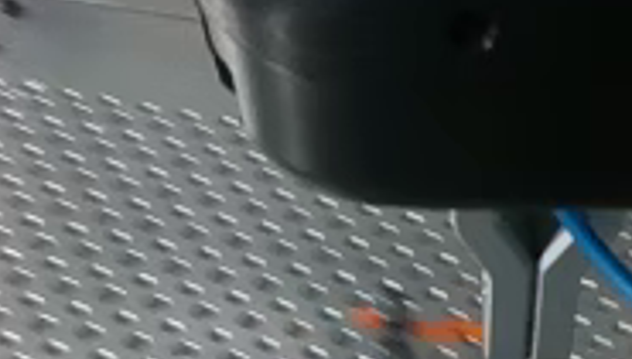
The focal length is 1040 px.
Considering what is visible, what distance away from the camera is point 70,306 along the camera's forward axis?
43.8cm

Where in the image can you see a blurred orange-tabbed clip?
(408, 326)

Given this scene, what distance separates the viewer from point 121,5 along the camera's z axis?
0.575m

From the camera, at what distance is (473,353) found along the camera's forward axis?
1.328ft

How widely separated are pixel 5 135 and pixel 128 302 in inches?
4.81

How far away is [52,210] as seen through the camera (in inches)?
18.74

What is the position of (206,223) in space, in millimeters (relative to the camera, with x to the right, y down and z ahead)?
(-47, 20, 464)

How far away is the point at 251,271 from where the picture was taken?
1.455ft

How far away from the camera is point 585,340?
405 millimetres

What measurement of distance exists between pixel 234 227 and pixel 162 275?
0.038 meters

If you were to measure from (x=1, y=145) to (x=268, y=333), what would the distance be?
0.169 meters

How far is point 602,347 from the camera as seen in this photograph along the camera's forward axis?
40.6 cm

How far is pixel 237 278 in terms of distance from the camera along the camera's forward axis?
0.441 meters

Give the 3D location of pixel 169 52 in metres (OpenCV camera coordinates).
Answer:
(-0.072, -0.063, 0.546)
